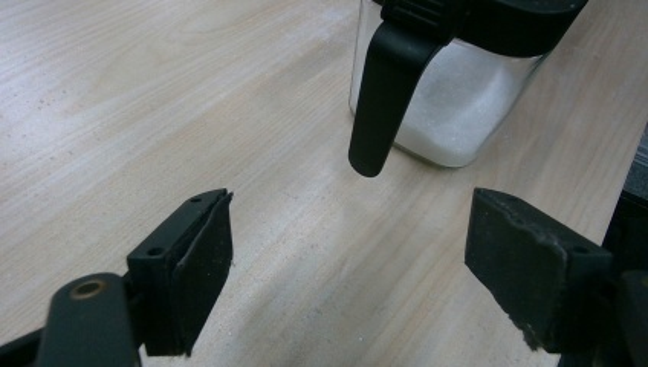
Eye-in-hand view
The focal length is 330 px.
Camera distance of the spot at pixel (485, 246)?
Approximately 8.6 centimetres.
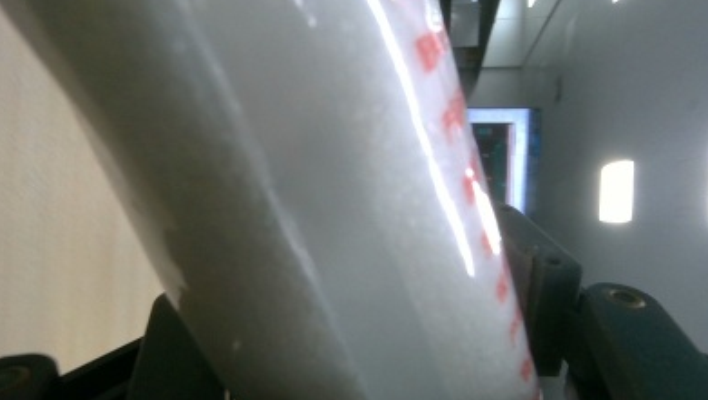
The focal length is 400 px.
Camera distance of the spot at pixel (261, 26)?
Approximately 4.1 centimetres.
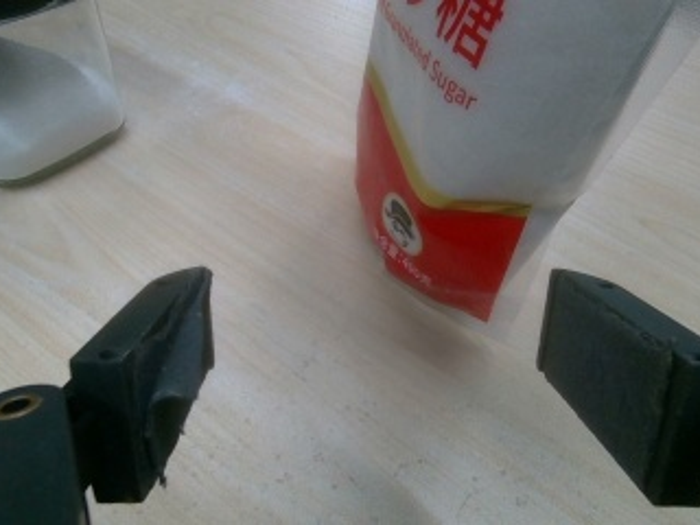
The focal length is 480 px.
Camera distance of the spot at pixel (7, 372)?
Approximately 15.0 centimetres.
